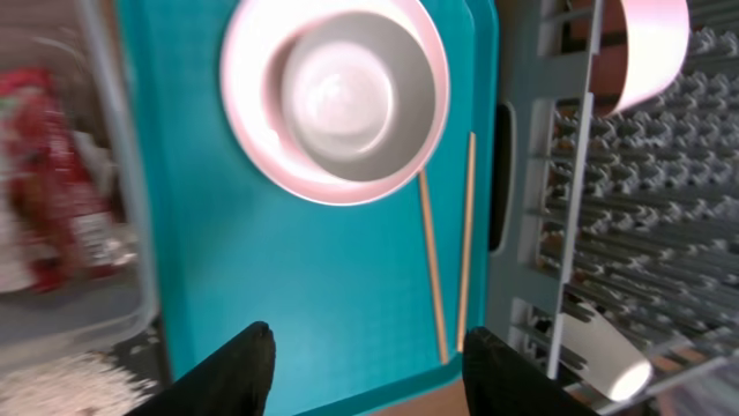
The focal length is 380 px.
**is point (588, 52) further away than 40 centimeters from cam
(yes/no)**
No

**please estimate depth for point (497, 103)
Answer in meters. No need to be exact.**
0.37 meters

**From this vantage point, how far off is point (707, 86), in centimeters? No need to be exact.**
46 centimeters

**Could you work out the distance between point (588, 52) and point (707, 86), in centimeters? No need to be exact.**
31 centimeters

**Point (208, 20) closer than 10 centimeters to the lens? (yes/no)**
No

